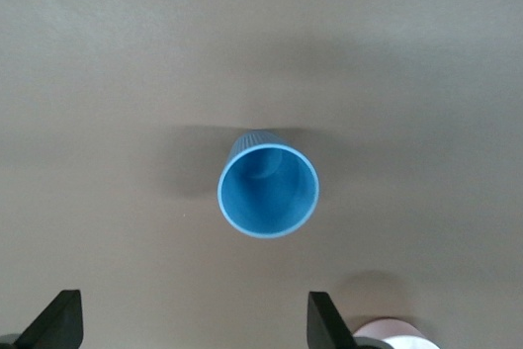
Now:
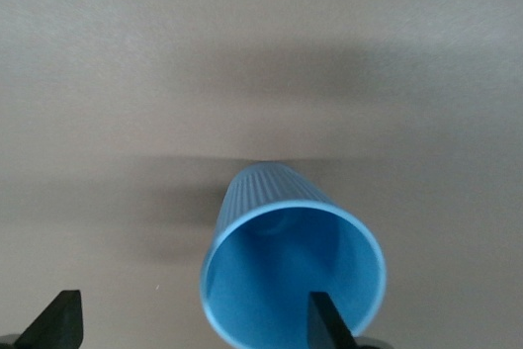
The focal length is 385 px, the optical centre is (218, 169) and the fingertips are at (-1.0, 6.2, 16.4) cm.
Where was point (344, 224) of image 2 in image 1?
[300, 162]
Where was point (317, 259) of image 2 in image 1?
[287, 189]
